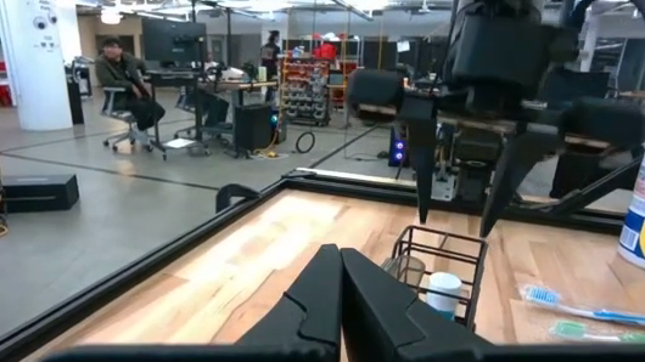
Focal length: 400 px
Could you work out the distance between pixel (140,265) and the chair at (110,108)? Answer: Straight line: 366.3 centimetres.
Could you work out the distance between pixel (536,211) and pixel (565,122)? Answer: Straight line: 46.9 centimetres.
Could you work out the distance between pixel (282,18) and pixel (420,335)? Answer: Straight line: 519.9 centimetres.
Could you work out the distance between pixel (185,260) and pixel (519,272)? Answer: Straight line: 42.5 centimetres.
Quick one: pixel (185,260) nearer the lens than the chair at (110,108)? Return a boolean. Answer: True
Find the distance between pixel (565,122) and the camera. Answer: Its depth is about 26.4 centimetres.
